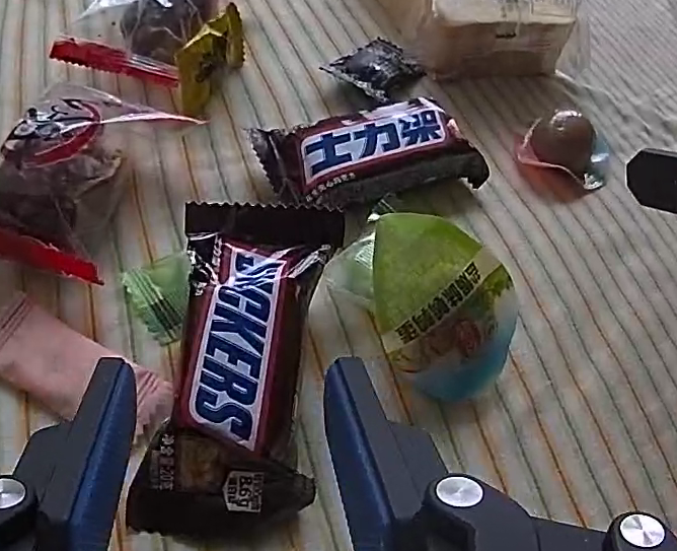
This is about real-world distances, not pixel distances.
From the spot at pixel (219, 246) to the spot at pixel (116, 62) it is 10.2 cm.
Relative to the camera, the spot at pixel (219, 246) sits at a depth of 15.1 cm.
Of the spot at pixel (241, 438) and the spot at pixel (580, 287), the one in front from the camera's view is the spot at pixel (241, 438).
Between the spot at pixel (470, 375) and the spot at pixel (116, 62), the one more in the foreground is the spot at pixel (470, 375).
